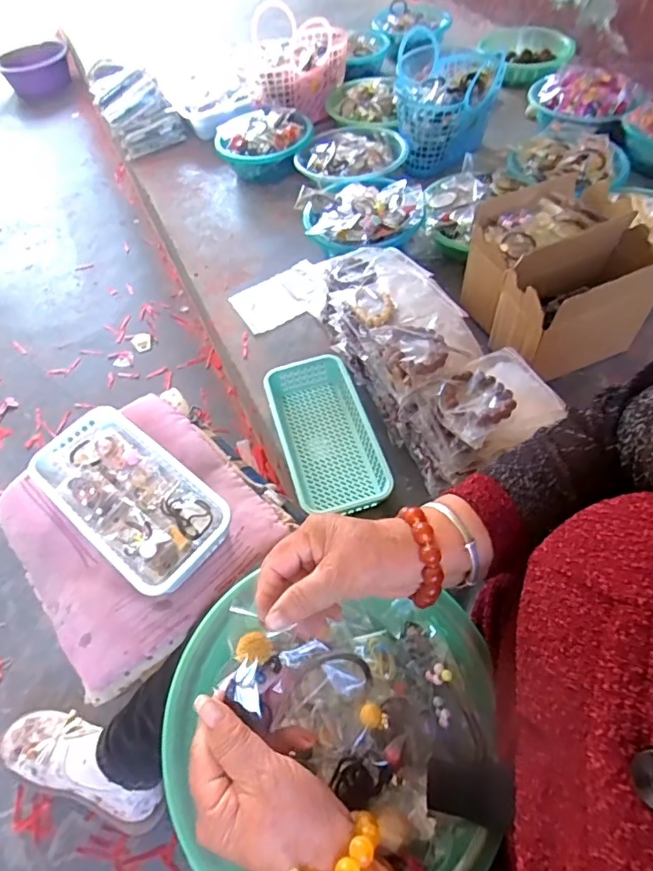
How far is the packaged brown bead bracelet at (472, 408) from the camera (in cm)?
63.7
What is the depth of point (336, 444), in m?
0.74
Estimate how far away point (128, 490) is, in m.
0.60
